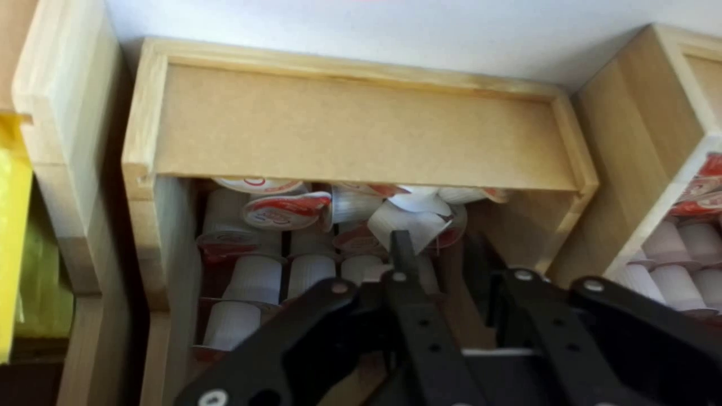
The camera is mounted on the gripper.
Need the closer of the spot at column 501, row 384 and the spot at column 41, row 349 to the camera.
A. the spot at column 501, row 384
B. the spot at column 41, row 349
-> A.
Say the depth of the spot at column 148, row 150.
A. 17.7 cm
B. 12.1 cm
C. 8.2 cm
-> B.
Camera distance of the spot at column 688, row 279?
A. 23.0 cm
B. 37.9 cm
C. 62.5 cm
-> A.
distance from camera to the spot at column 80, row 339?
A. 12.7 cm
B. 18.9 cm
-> A.
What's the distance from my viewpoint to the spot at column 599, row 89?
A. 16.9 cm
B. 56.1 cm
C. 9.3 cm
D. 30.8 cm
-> A.
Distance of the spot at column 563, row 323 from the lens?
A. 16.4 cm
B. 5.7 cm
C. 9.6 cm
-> C.
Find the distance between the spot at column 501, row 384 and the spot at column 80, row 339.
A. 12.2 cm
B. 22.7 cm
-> A.
